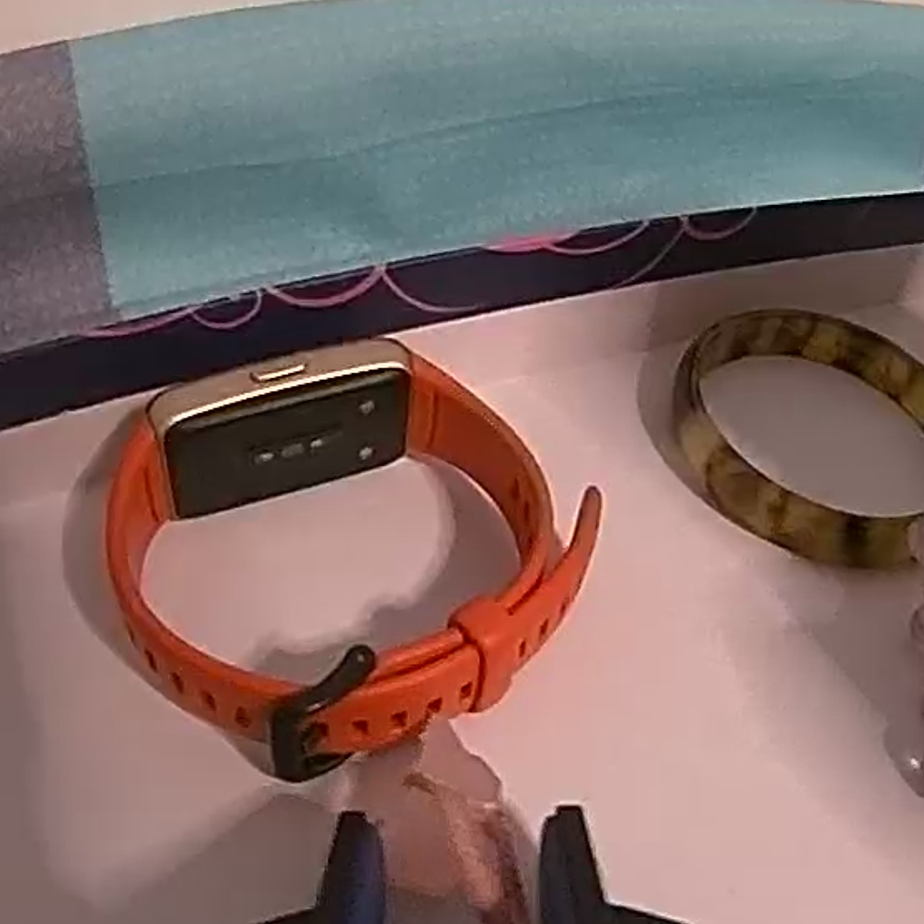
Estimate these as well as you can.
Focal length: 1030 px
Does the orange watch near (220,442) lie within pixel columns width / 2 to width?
no

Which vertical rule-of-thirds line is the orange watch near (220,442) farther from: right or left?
right

